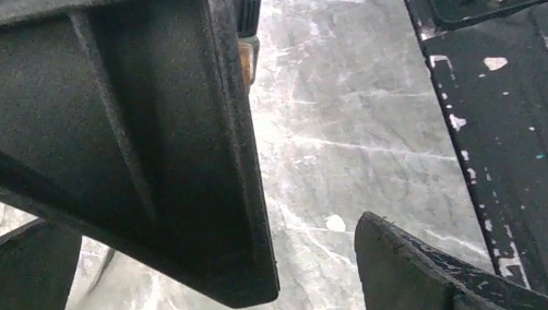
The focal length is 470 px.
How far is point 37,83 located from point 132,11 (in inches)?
0.84

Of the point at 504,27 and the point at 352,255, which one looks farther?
the point at 504,27

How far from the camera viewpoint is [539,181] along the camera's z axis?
0.255 metres

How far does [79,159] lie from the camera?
8.8 centimetres

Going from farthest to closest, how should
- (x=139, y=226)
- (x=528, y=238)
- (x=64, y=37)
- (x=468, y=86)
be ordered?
(x=468, y=86) → (x=528, y=238) → (x=139, y=226) → (x=64, y=37)

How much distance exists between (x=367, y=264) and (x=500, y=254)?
14.2 centimetres

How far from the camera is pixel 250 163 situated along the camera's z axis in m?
0.096

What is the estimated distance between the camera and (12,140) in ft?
0.276

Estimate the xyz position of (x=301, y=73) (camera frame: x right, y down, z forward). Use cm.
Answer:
(1.7, -5.2, 30.3)

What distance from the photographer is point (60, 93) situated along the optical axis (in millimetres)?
82

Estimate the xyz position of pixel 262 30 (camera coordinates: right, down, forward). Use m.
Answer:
(-0.008, -0.084, 0.319)

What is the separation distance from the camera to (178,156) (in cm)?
9.3

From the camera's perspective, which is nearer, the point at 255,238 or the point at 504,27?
the point at 255,238

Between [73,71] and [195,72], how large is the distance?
0.071 ft

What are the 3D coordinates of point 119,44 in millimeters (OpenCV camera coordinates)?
(-27, -19, 81)

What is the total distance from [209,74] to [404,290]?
0.065 metres

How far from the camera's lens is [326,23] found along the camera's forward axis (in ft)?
1.023

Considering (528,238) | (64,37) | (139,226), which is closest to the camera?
(64,37)

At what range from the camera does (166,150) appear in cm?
9.2

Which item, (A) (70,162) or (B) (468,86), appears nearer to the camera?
(A) (70,162)

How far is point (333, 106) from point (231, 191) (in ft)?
0.661

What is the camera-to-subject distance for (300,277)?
10.37 inches

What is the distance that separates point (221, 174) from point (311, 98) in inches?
8.11
